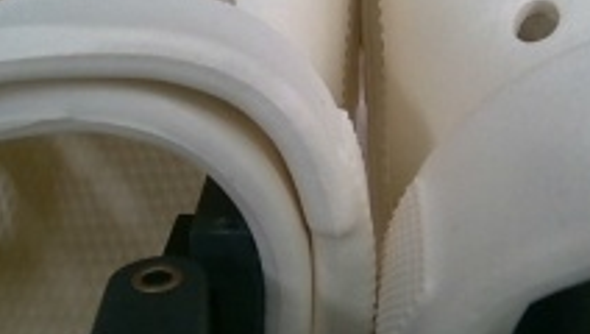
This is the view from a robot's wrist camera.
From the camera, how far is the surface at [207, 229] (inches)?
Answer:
3.0 inches
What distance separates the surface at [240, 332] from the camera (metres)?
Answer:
0.081 metres
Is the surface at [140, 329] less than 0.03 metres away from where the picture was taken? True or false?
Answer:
false
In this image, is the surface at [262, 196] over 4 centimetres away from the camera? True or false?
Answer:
true
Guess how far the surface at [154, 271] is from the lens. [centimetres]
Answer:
7.4 centimetres
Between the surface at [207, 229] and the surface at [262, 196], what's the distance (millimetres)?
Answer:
9 millimetres
